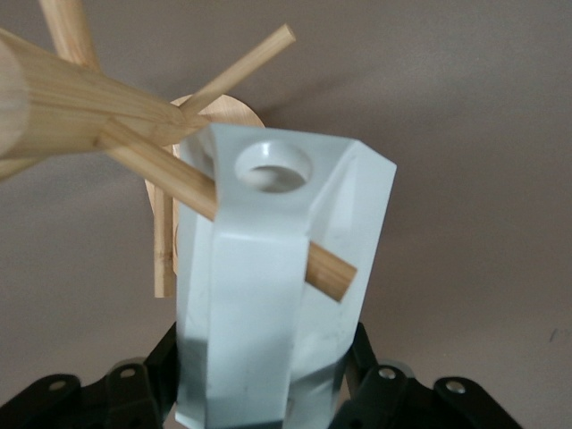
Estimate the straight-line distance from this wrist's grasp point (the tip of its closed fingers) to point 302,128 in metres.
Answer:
0.244

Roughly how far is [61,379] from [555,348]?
0.552m

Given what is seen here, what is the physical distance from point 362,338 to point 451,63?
32.6 cm

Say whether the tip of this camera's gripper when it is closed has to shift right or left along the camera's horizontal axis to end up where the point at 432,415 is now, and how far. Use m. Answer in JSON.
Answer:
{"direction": "right", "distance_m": 0.053}

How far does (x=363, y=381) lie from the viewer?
11.0 centimetres

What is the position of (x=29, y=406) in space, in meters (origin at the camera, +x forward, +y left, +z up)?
(0.094, 0.070, -0.051)

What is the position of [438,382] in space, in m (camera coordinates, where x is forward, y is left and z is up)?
(0.108, -0.047, -0.051)

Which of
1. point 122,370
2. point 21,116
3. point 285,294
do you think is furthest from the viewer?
point 122,370

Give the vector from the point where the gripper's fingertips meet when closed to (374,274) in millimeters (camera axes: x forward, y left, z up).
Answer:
(232, -108, -2)

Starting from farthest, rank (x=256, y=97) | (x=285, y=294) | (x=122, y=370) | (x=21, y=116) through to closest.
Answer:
(x=256, y=97), (x=122, y=370), (x=285, y=294), (x=21, y=116)

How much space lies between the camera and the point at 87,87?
85 millimetres

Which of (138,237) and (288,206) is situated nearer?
(288,206)

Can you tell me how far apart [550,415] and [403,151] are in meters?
0.427

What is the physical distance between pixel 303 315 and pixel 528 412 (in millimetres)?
533

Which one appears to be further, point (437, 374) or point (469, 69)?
point (437, 374)

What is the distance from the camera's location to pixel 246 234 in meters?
0.082

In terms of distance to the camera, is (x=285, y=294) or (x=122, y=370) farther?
(x=122, y=370)

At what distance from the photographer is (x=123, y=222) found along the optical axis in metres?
0.354

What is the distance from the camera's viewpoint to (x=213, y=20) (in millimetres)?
320

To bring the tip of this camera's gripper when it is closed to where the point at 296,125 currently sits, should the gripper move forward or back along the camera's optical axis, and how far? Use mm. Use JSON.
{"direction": "forward", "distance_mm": 186}

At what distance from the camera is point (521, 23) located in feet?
1.147

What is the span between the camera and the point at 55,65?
0.073 meters

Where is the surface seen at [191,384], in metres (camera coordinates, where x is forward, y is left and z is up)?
(0.121, 0.034, -0.059)

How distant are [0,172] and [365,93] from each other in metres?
0.317

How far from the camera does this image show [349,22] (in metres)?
0.333

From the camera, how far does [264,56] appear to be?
0.579 feet

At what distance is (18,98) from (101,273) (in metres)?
0.348
